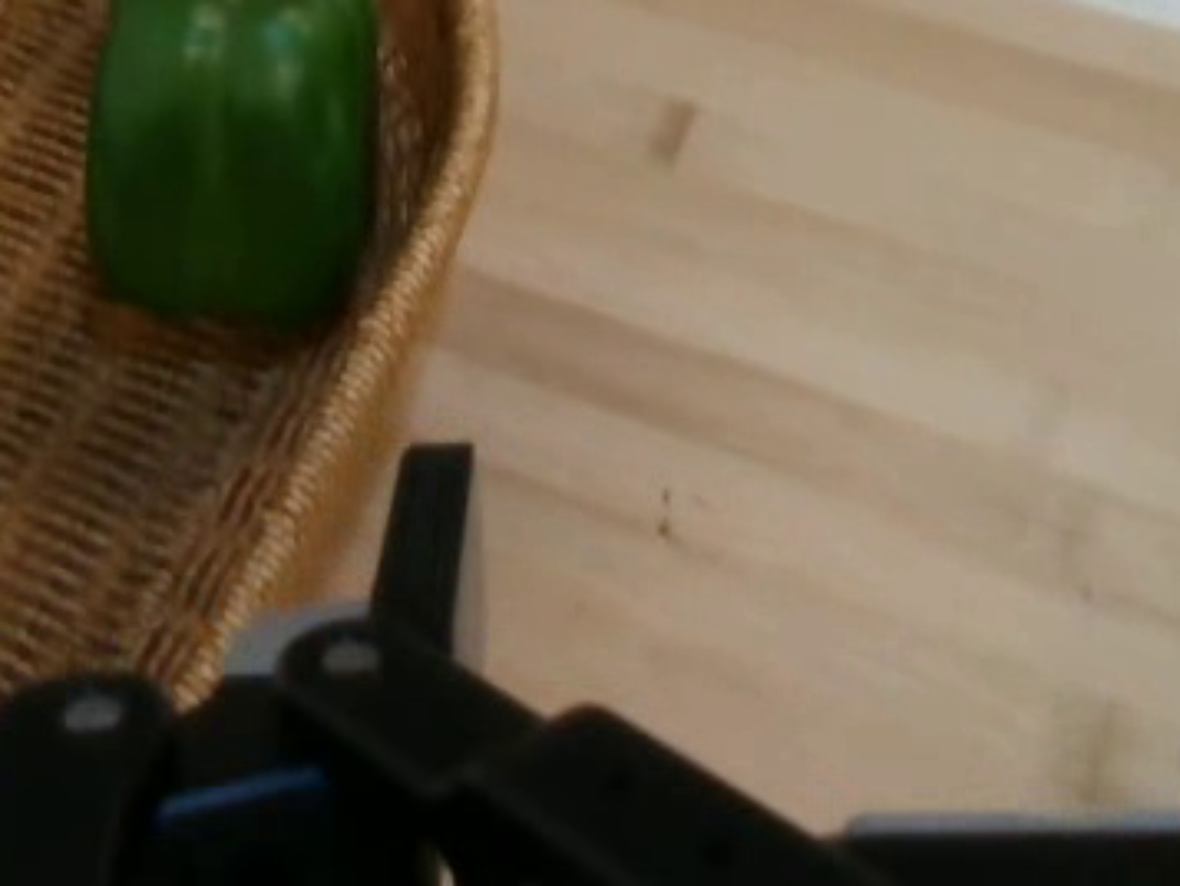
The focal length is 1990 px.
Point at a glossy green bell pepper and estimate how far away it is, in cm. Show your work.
Position in the image: (236, 84)
Endpoints: (91, 125), (375, 137)
Span in pixels = √((375 − 91)² + (137 − 125)²) = 284 px
Real span ≈ 6.5 cm
Distance = focal length × real span / span in pixels = 1990 × 6.5 / 284 = 45.5 cm
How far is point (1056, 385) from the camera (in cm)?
48.3
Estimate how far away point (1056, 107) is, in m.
0.53
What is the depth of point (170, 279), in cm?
46.5
